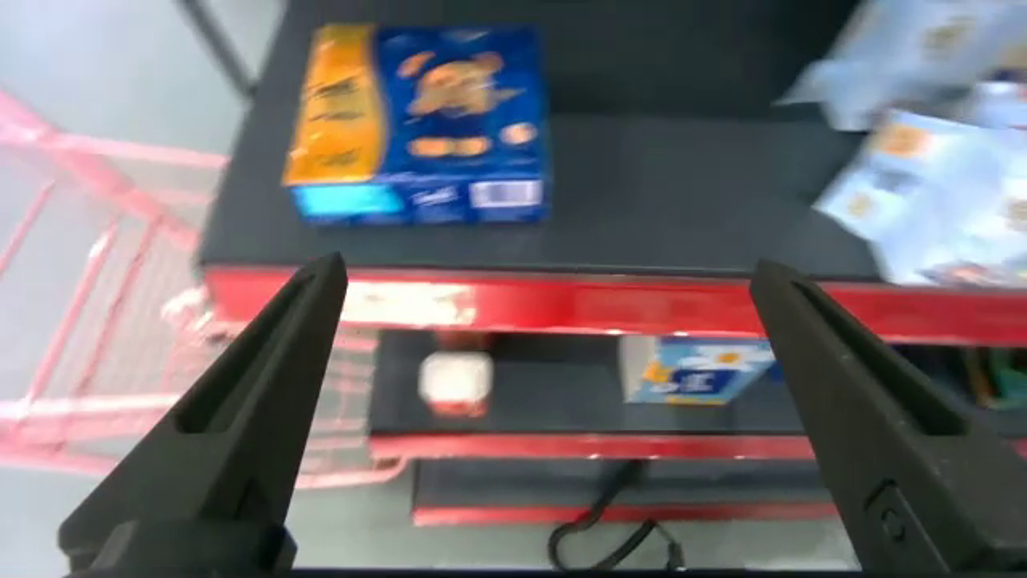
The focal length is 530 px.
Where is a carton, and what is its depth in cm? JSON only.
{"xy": [690, 366], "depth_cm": 61.3}
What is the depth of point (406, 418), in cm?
74.9
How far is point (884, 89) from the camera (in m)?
0.373
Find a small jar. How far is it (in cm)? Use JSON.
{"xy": [456, 381], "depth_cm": 68.4}
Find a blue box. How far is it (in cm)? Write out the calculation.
Position in the image: (421, 122)
Opposite edges: (296, 124), (543, 124)
Size in the image = 543 − 296 = 247 px
Actual size ≈ 16.3 cm
Distance from the camera = focal length × actual size / size in the image = 530 × 16.3 / 247 = 35.0 cm
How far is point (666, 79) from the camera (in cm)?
44.1
